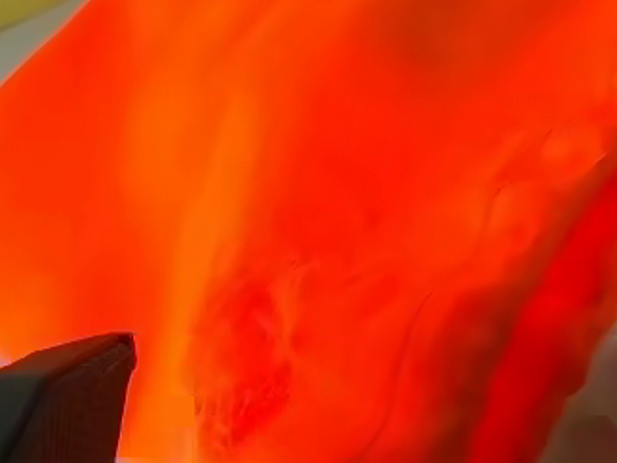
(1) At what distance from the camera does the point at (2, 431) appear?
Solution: 66 mm
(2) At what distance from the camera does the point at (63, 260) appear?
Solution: 173 mm
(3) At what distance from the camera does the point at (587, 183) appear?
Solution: 107 mm
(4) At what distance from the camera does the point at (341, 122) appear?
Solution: 145 mm
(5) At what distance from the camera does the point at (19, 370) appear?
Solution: 78 mm
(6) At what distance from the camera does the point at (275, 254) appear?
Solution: 129 mm
